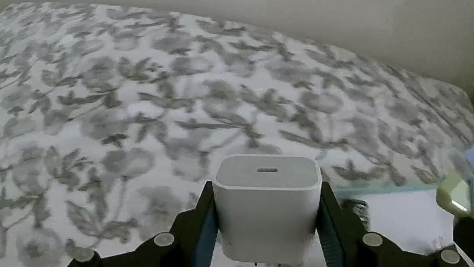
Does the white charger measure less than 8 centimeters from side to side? yes
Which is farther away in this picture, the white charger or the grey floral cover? grey floral cover
